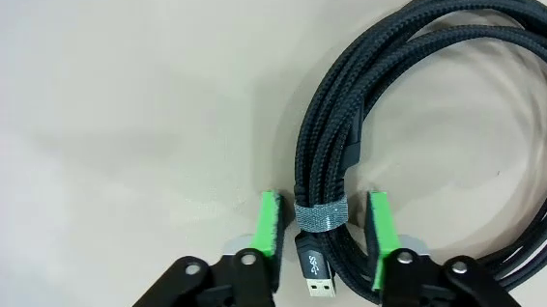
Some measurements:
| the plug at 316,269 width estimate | 12 millimeters |
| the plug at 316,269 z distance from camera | 144 millimeters |
